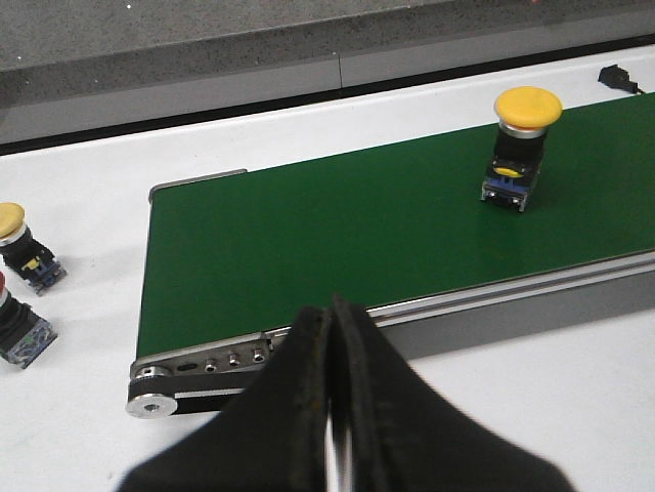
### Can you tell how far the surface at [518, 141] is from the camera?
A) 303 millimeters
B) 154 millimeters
A

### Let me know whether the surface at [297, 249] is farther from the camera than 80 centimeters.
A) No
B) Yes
A

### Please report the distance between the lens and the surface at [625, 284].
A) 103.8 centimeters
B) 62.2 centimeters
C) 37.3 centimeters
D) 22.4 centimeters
C

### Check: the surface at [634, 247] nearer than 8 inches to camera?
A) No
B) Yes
A

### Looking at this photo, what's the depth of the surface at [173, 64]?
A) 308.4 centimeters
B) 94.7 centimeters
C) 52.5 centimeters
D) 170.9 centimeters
C

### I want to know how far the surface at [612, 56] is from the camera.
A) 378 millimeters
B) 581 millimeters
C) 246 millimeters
B

